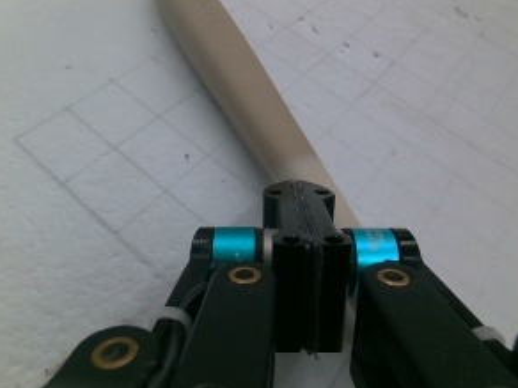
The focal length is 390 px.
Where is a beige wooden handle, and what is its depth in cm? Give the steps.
Pixel: (208, 36)
Endpoints: (232, 121), (277, 91)
Size in pixels = sqrt((277 - 232)^2 + (121 - 91)^2) = 54 px
True size ≈ 1.9 cm
Depth = focal length * true size / size in pixels = 390 * 1.9 / 54 = 13.7 cm
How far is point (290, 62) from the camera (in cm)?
16.3
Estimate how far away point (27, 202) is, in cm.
11.2
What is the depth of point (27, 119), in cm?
12.7
